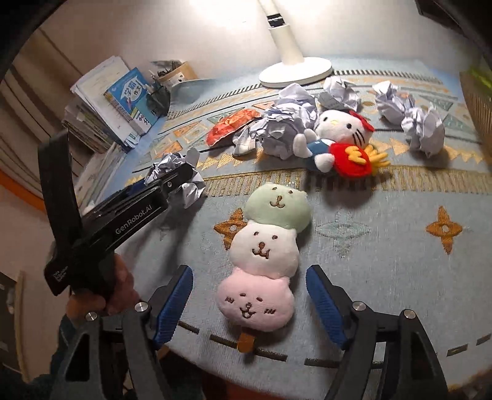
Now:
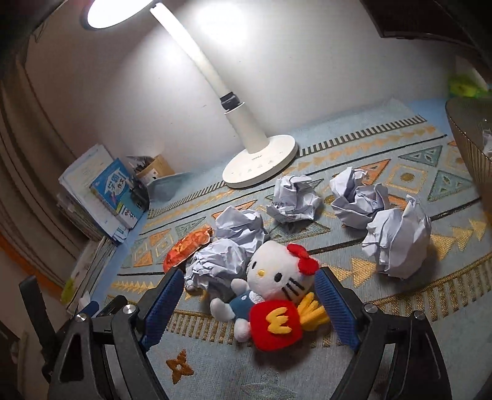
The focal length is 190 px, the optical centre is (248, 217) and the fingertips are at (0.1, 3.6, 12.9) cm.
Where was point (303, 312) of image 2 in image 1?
[369, 154]
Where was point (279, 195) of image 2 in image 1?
[330, 87]
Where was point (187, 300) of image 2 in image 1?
[237, 166]
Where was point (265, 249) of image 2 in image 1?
[332, 111]
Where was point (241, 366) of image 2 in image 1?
[313, 208]
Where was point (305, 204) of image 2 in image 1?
[350, 99]
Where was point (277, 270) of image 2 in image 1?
[347, 121]
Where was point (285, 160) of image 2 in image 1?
[323, 74]
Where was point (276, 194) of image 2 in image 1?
[327, 87]
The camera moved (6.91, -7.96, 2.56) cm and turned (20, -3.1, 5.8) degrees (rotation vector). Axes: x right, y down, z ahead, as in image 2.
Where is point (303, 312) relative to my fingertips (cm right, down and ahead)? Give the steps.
Same point in image 1: (369, 154)
Lens distortion: too large to triangulate
Depth ≈ 11.0 cm
Right of the camera ≈ 3.6 cm
Down from the camera ≈ 6.2 cm
Offset = (right, down, depth) − fingertips = (3.6, 6.2, 11.0) − (0.1, 3.6, 12.9) = (3.5, 2.6, -1.9) cm
Between the fingers? no
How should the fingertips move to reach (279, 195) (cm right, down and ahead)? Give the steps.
Same point in image 1: (330, 87)
Lens distortion: too large to triangulate
Depth ≈ 19.5 cm
Right of the camera = (x − centre x) × depth ÷ focal length = (279 − 248) × 19.5 ÷ 190 = 3.2 cm
Down from the camera = (y − centre y) × depth ÷ focal length = (195 − 217) × 19.5 ÷ 190 = -2.3 cm
Offset = (right, down, depth) − fingertips = (3.2, -2.3, 19.5) − (0.1, 3.6, 12.9) = (3.1, -5.9, 6.6) cm
Between the fingers? no
